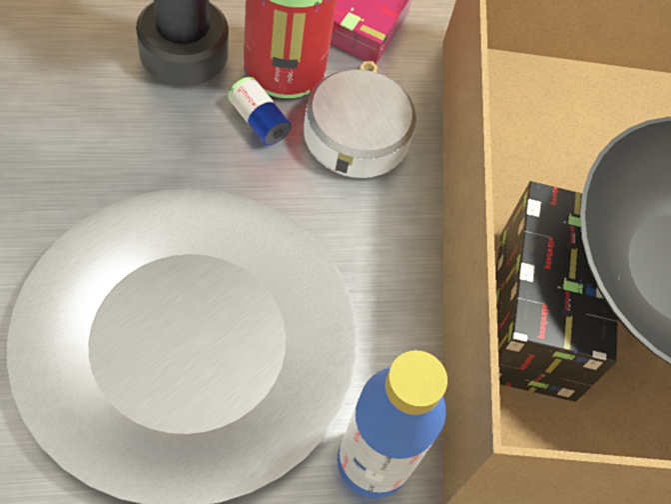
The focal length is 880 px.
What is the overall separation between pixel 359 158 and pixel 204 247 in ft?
0.43

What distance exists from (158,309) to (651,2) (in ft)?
1.50

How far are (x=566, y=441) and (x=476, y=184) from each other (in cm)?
18.6

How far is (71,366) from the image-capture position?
0.57 m

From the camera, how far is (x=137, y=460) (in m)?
0.55

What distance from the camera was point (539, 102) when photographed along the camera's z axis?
738mm

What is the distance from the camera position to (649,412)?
0.61 m

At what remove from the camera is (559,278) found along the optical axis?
569 millimetres

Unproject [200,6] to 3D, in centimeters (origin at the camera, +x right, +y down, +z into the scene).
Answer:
(-10.0, -18.2, 65.7)

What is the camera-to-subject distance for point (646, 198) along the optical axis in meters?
0.60

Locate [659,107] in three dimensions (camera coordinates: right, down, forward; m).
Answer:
(0.279, -0.124, 0.752)

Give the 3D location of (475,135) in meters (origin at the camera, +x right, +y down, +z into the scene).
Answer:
(0.094, -0.078, 0.589)

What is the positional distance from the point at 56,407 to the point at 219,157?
22.5 cm

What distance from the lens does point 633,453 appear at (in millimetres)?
595

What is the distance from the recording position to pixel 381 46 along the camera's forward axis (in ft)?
2.39

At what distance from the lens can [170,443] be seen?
1.835 ft

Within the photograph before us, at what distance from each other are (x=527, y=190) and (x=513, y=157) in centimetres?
10.8

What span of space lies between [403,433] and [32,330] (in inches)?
10.38
